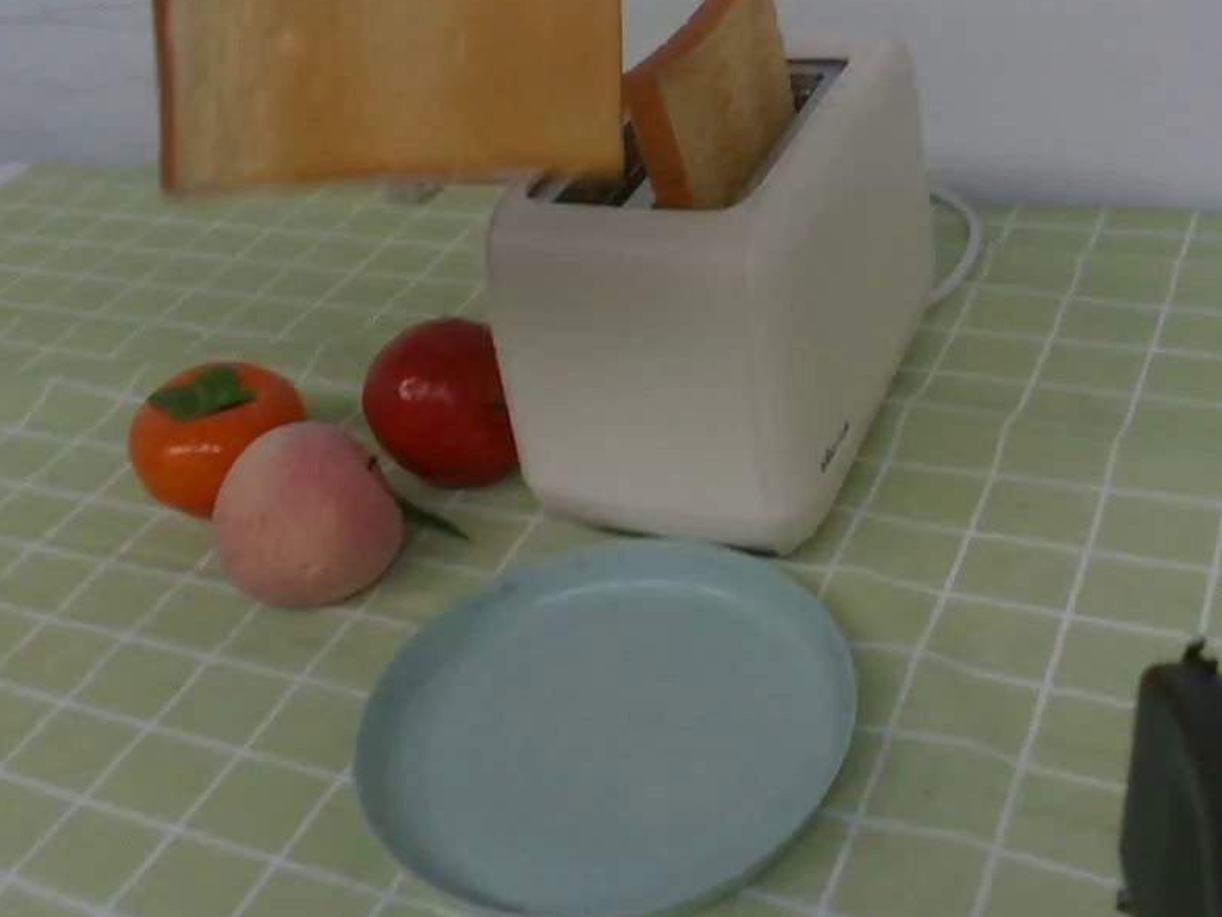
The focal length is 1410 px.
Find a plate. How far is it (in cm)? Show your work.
Position in the image: (604, 729)
Endpoints: (366, 816), (850, 659)
Apparent size = √((850 - 366)² + (816 - 659)²) = 509 px
Actual size ≈ 18.4 cm
Depth = focal length · actual size / apparent size = 1410 · 18.4 / 509 = 51.0 cm
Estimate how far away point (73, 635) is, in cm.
64.0
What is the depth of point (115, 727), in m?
0.585
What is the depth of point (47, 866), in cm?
53.0
